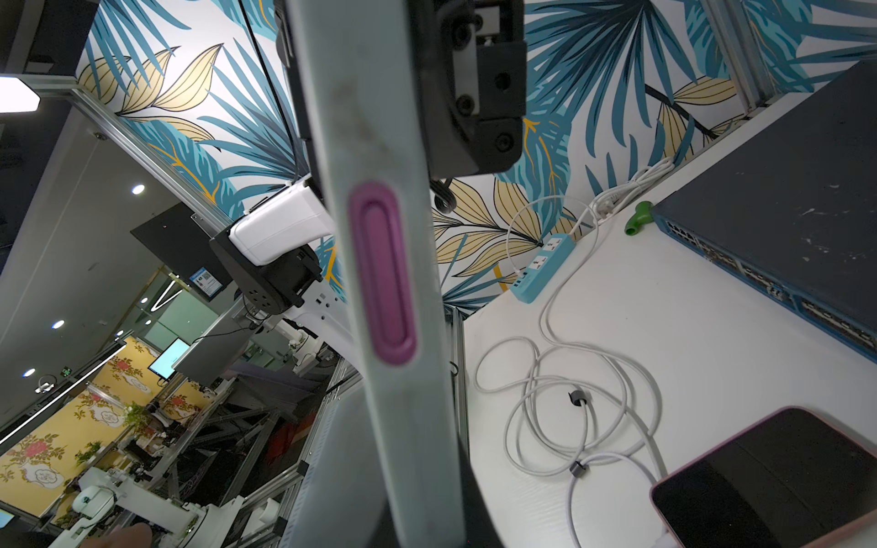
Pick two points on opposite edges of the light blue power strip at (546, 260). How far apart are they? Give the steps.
Physical size ≈ 16.4 cm
Opposite edges: (518, 299), (567, 234)
Size in pixels = √((567 − 518)² + (299 − 234)²) = 81 px
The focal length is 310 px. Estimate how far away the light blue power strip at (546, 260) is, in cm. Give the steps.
Depth = focal length × physical size / size in pixels = 310 × 16.4 / 81 = 62.8 cm
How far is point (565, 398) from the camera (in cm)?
43.5
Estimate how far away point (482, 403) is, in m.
0.542
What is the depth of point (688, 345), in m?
0.368
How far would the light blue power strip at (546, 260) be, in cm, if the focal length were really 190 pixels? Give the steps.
Depth = focal length × physical size / size in pixels = 190 × 16.4 / 81 = 38.5 cm
